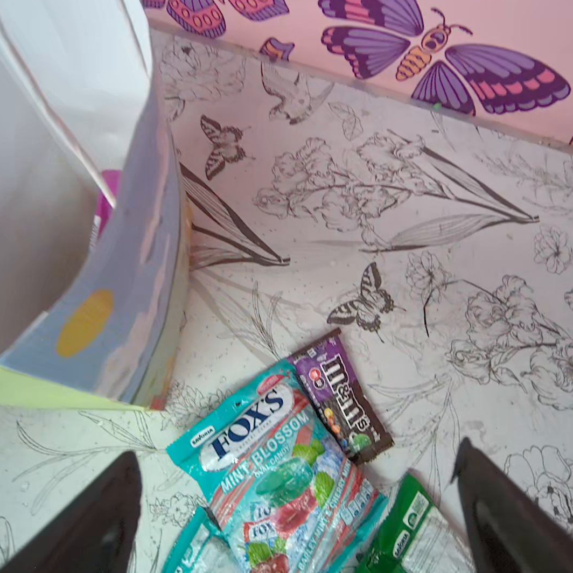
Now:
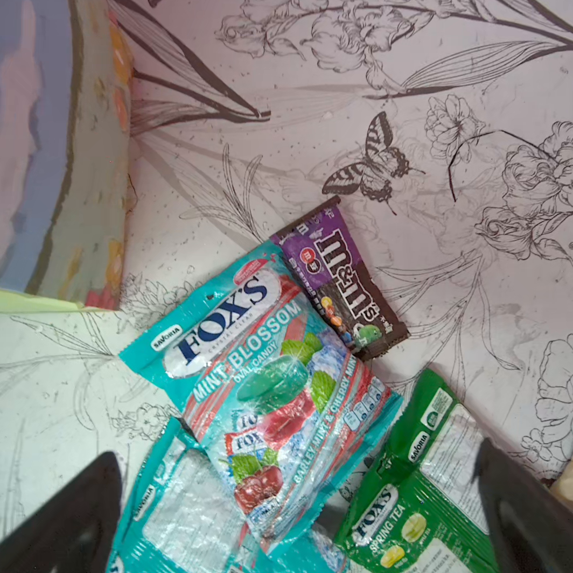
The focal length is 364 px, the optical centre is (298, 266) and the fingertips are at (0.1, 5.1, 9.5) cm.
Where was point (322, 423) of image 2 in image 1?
[323, 517]
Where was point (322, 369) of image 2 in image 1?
[324, 470]
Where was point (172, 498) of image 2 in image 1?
out of view
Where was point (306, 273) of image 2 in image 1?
[313, 388]
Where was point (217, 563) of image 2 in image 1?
out of view
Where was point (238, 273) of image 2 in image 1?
[260, 385]
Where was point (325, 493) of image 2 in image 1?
out of view
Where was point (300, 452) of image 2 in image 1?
[304, 542]
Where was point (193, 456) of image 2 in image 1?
[215, 542]
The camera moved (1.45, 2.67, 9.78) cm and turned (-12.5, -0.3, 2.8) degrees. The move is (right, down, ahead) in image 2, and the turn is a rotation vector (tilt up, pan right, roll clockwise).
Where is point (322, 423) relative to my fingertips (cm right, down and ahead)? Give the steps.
Match in image 1: (323, 517)
Lens distortion: small, but non-square pixels can throw off triangulation
Estimated depth ≈ 25.6 cm
Right of the camera ≈ 1.7 cm
Down from the camera ≈ 10.3 cm
Offset = (right, down, depth) − fingertips = (1.7, 10.3, 25.6) − (0.1, 5.1, 9.5) = (1.6, 5.2, 16.1) cm
Between the fingers? no
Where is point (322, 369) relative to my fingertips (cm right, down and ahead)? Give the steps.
Match in image 1: (324, 470)
Lens distortion: small
Without the rotation = (324, 470) rotated by (12.5, 0.3, -2.8) degrees = (331, 374)
Parallax in x = 331 − 322 = 9 px, too small to triangulate
Estimated depth ≈ 25.7 cm
Right of the camera ≈ 1.7 cm
Down from the camera ≈ 6.8 cm
Offset = (right, down, depth) − fingertips = (1.7, 6.8, 25.7) − (0.1, 5.1, 9.5) = (1.6, 1.7, 16.2) cm
Between the fingers? no
